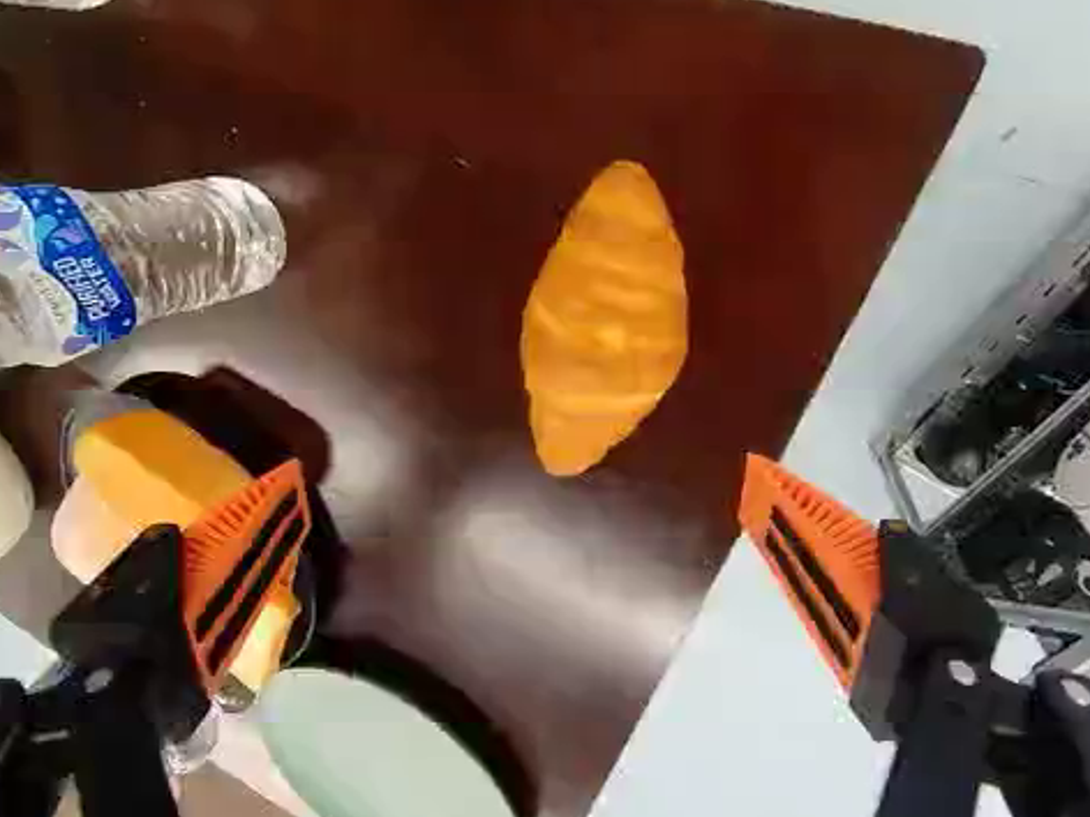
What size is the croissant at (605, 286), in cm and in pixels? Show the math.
Physical size ≈ 12.3 cm
Endpoints: (605, 171), (605, 455)
Size in the image = 455 - 171 = 284 px
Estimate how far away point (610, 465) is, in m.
0.287
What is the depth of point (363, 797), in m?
0.495
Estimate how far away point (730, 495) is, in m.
0.270
